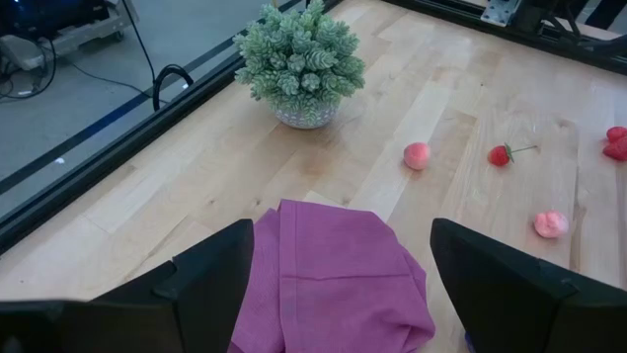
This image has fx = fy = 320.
The camera sees pixel (x=300, y=301) at a depth of ten inches.
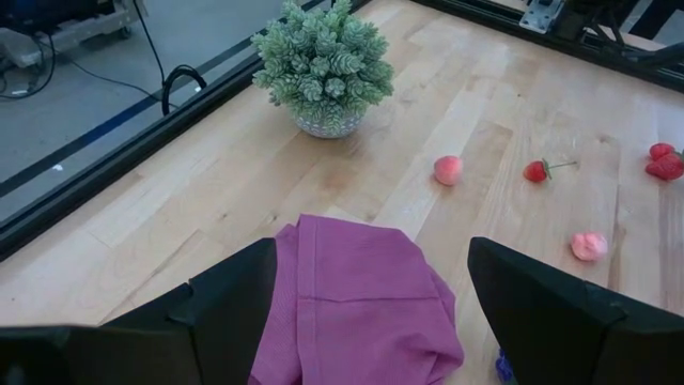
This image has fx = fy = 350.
The camera sees pixel (x=517, y=82) at a depth of twenty-two inches.
